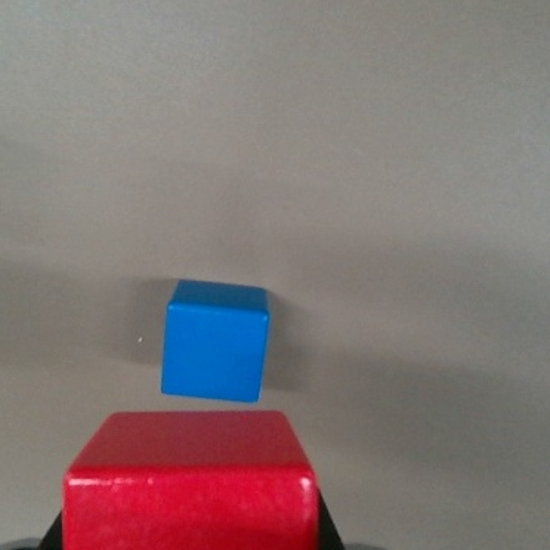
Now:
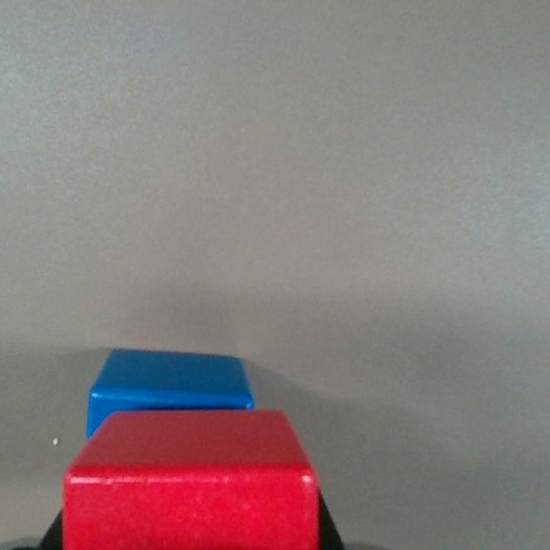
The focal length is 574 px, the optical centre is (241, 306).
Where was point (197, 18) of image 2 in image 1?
[241, 53]
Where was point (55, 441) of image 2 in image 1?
[140, 339]
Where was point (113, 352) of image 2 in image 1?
[180, 281]
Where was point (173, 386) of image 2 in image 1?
[219, 304]
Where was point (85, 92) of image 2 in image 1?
[164, 105]
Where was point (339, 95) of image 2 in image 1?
[339, 107]
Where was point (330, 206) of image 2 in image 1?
[330, 185]
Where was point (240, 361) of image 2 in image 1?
[265, 290]
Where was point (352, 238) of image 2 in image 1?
[346, 208]
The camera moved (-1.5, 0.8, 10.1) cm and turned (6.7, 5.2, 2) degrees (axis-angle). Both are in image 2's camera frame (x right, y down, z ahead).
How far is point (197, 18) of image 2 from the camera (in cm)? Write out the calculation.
Same point in image 1: (241, 53)
Lens distortion: small
Corrected for the turn = (241, 53) rotated by (-6.7, -5.2, -2) degrees = (182, 130)
Disparity in y = 130 - 18 = 112 px
Pixels from centre = 130 - 306 = -176 px
Depth = (focal length × move down - pixels from centre × move ahead) / disparity = (574 × 0.8 - (-176) × 10.1) / 112 = (459.2 - (-1777.6)) / 112 = 2236.8 / 112 = 20.0 cm
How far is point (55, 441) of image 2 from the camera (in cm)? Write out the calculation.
Same point in image 1: (140, 339)
Lens distortion: small
Corrected for the turn = (140, 339) rotated by (-6.7, -5.2, -2) degrees = (86, 413)
Disparity in x = 86 - 55 = 31 px
Pixels from centre = 86 - 241 = -155 px
Depth = (focal length × move right - pixels from centre × move ahead) / disparity = (574 × (-1.5) - (-155) × 10.1) / 31 = (-861 - (-1565.5)) / 31 = 704.5 / 31 = 22.7 cm
